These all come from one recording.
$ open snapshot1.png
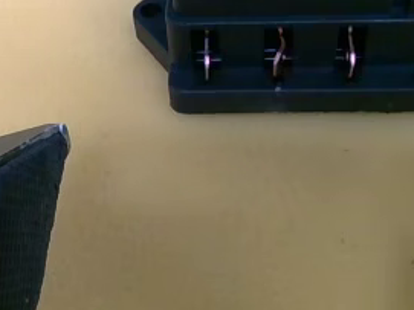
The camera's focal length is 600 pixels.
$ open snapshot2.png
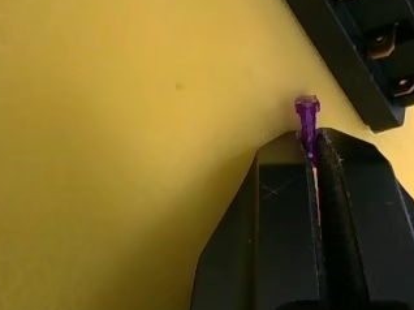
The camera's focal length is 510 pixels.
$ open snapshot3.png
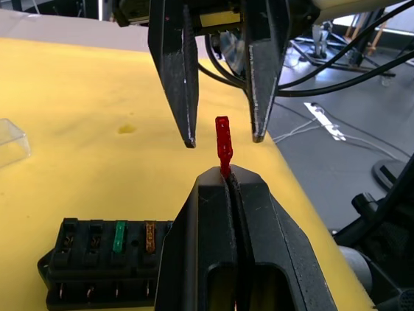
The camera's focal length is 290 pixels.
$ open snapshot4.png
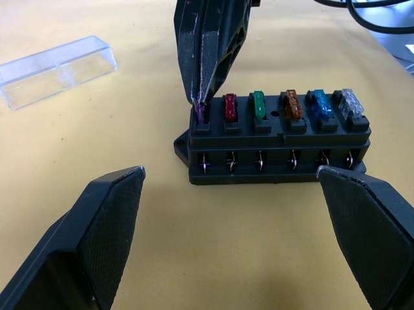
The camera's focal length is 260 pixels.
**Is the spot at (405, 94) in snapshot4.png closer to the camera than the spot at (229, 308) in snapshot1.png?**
No

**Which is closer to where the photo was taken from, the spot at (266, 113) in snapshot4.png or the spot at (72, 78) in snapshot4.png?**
The spot at (266, 113) in snapshot4.png

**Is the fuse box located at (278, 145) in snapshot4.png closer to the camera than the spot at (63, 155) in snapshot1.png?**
No

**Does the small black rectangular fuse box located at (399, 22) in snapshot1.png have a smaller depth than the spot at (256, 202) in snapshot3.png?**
No

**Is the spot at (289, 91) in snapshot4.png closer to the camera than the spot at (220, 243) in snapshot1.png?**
No

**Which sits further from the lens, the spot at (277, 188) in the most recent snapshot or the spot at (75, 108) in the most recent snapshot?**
The spot at (75, 108) in the most recent snapshot

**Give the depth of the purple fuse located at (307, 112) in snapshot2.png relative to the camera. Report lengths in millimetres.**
104 millimetres

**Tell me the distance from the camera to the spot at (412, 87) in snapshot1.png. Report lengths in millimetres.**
124 millimetres

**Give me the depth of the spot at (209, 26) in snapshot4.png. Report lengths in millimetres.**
111 millimetres

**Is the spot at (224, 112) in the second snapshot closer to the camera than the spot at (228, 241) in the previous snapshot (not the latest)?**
No

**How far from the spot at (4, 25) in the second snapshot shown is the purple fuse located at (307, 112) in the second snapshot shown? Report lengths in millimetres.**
60 millimetres

